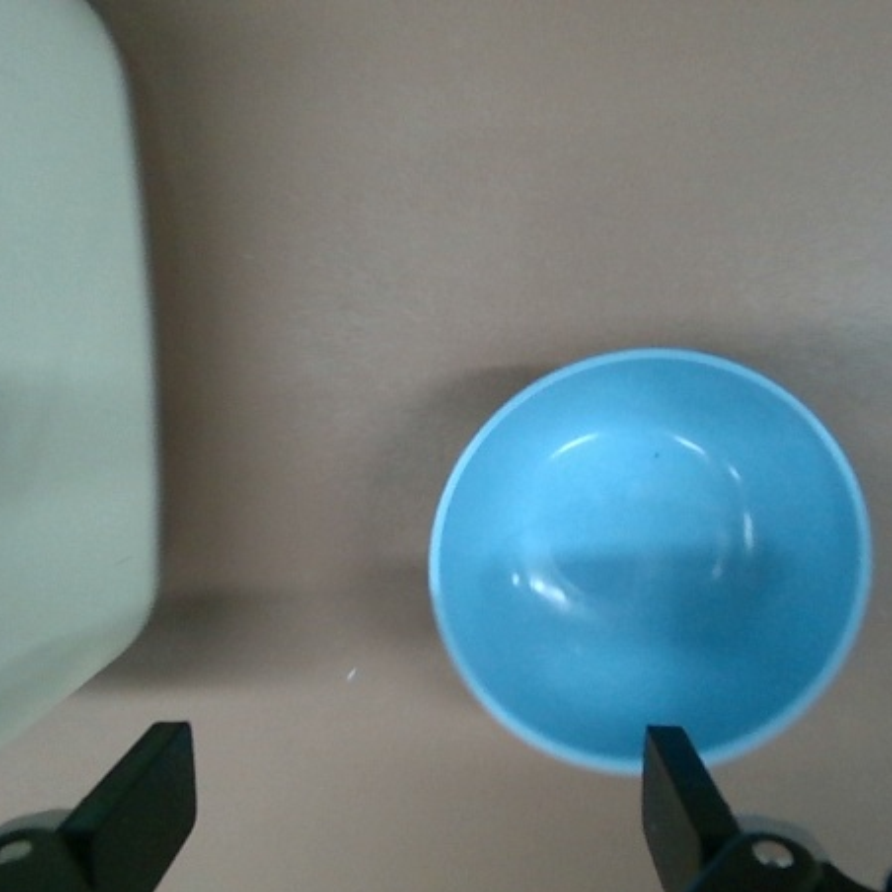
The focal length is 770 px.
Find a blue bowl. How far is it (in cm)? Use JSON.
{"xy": [650, 551], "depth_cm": 28.1}
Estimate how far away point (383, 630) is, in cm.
29.8
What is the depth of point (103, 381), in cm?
22.6
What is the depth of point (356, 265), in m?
0.275
